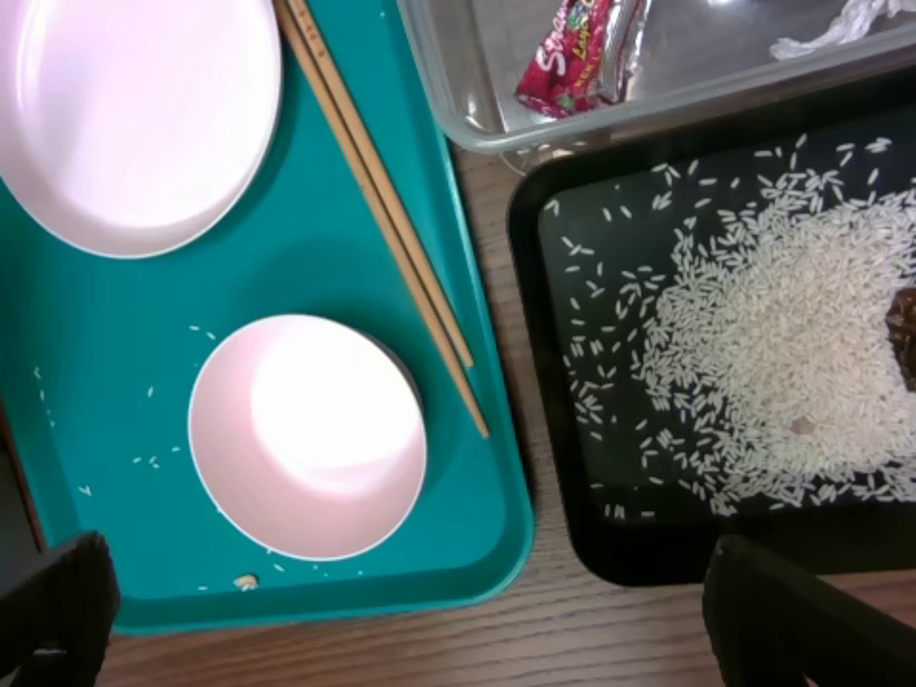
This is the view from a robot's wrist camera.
Distance the end effector must still advance to come level with the teal tray at pixel x=88, y=317? (Unit: inches) Tell me briefly. -> Looks like 10.4 inches.
Distance the end effector must still advance to come level with the black tray at pixel x=838, y=537? (Unit: inches) Tell me briefly. -> Looks like 5.5 inches.
Distance the end effector must still advance to come level with the chopstick at pixel x=397, y=247? (Unit: inches) Tell me briefly. -> Looks like 8.9 inches.
Distance the end effector must still advance to come level with the pink-white plate at pixel x=304, y=413? (Unit: inches) Tell me briefly. -> Looks like 8.5 inches.
Need the left-right offset of the teal tray at pixel x=88, y=317 wrt the fingertips. (Unit: inches) Answer in a sentence. -> My estimate is 7.5 inches left.
For alignment with the black tray at pixel x=838, y=537, would you move the gripper left or right? Tell me briefly. -> Right, no doubt.
left or right of the jaws: the pink-white plate at pixel x=304, y=413
Tell me briefly. -> Left, I think.
